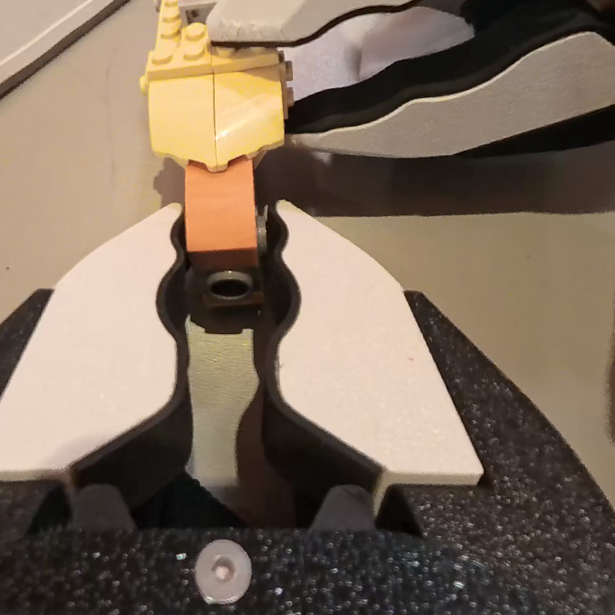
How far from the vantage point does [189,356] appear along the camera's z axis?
0.474 ft

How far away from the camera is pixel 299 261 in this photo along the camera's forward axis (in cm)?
10.2

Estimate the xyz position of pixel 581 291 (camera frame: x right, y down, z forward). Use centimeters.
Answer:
(8.6, -0.8, 17.2)

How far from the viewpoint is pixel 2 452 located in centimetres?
6.1

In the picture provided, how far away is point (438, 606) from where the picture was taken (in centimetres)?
5.4

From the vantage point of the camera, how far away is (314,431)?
0.234ft

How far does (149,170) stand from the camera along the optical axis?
0.150 metres

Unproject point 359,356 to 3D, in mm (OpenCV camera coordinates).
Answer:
(8, 7, 84)

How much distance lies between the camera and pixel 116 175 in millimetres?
148

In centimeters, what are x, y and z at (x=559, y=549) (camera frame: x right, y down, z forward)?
(2.8, 2.7, 6.4)

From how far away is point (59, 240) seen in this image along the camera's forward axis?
14.1cm

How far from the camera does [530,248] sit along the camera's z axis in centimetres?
17.1

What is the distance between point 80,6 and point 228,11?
0.098 metres
